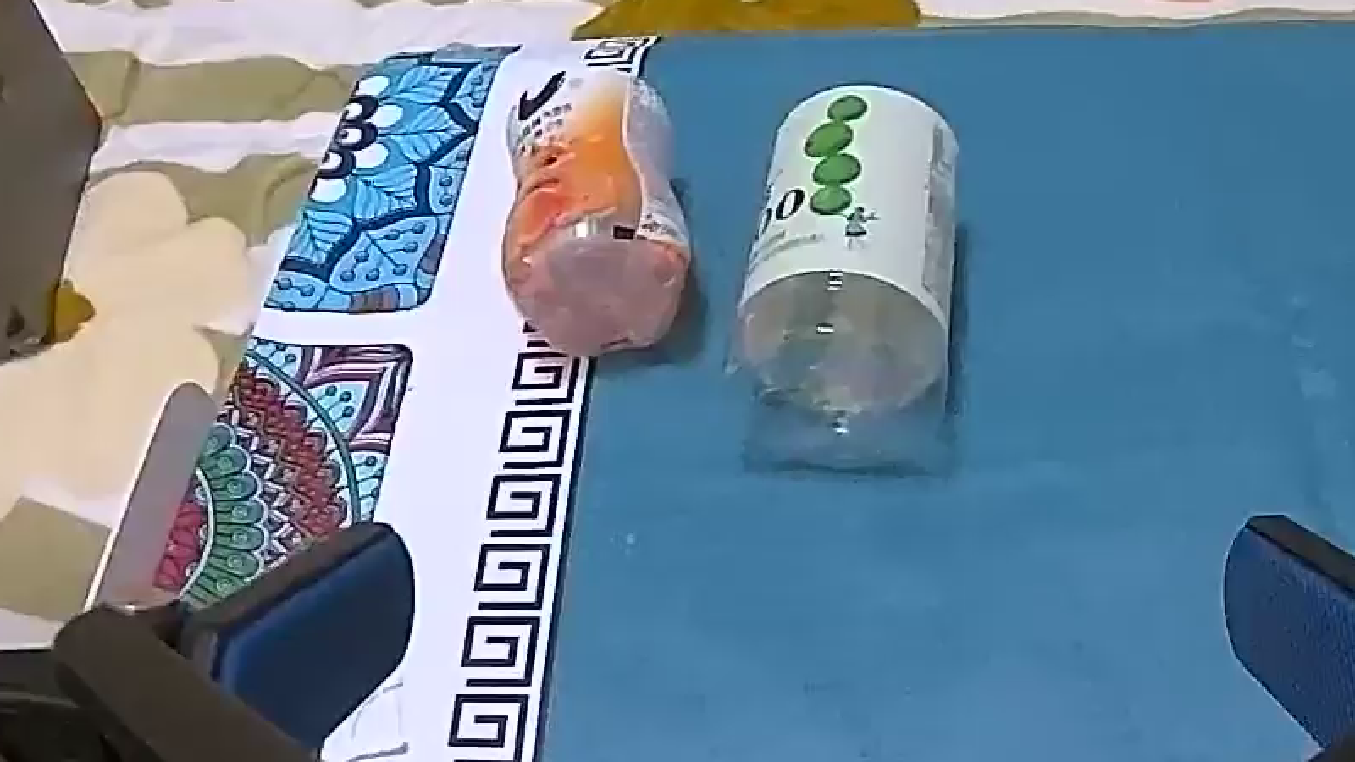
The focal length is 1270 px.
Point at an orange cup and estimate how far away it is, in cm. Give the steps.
Position in the image: (595, 214)
Edge pixels: (506, 222), (674, 193)
Span in the image = sqrt((674 - 506)^2 + (222 - 193)^2) = 170 px
Real span: about 5.4 cm
Distance = focal length * real span / span in the image = 1270 * 5.4 / 170 = 40.3 cm
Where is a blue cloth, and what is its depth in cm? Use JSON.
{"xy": [1098, 258], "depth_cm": 42.9}
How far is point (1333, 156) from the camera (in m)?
0.456
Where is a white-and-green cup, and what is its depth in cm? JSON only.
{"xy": [851, 265], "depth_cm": 34.9}
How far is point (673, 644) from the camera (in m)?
0.340
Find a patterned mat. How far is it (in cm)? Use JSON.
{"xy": [434, 359], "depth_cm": 41.8}
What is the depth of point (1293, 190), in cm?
44.7
